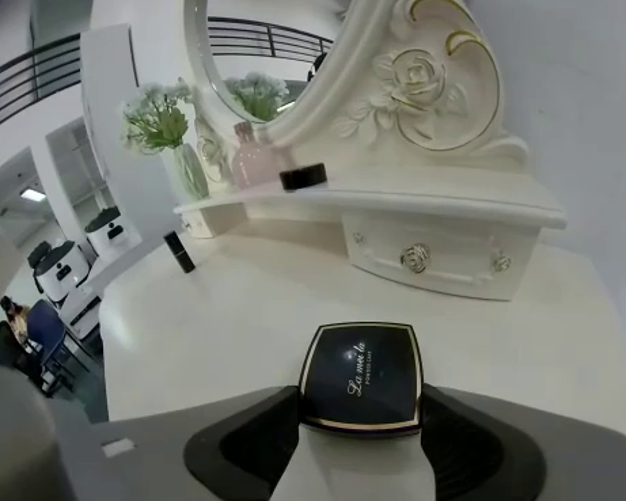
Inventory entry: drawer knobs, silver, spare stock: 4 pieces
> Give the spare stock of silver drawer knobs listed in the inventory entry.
4 pieces
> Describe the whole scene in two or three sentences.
A gripper holds a dark case with a gold-coloured border above a white vanity table with carved decoration and a mirror. White flowers in a green vase, a pink bottle and a couple of small black items are on the table. Chairs and a railing can be seen in the room to the left.
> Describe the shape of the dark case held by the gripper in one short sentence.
It is roughly square with rounded corners and slightly bowed edges.
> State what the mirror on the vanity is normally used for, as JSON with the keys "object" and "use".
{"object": "mirror", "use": "seeing one's reflection while grooming or applying makeup"}
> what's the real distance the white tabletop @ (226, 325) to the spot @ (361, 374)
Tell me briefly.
About 17.7 cm apart.
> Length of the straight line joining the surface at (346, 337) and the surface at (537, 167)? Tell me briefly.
Roughly 27.8 cm.
